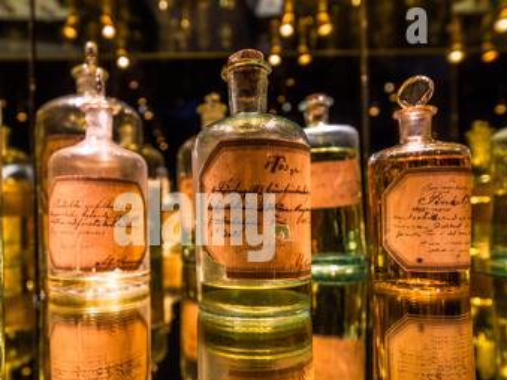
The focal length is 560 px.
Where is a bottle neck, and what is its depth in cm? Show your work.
Position in the image: (247, 90)
Edge pixels: (244, 111), (252, 66)
Apparent size = √((252 − 244)² + (111 − 66)²) = 46 px
Actual size ≈ 3.6 cm
Depth = focal length × actual size / apparent size = 560 × 3.6 / 46 = 43.8 cm
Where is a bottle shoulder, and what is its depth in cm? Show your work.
Position in the image: (252, 129)
Edge pixels: (198, 135), (301, 127)
Apparent size = √((301 − 198)² + (135 − 127)²) = 103 px
Actual size ≈ 8.0 cm
Depth = focal length × actual size / apparent size = 560 × 8.0 / 103 = 43.5 cm
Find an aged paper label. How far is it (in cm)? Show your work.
Position in the image: (260, 181)
Edge pixels: (252, 139), (268, 279)
Apparent size = √((268 − 252)² + (279 − 139)²) = 141 px
Actual size ≈ 10.0 cm
Depth = focal length × actual size / apparent size = 560 × 10.0 / 141 = 39.7 cm
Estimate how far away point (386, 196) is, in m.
0.478
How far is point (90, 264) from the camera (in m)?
0.483
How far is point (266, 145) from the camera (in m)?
0.395
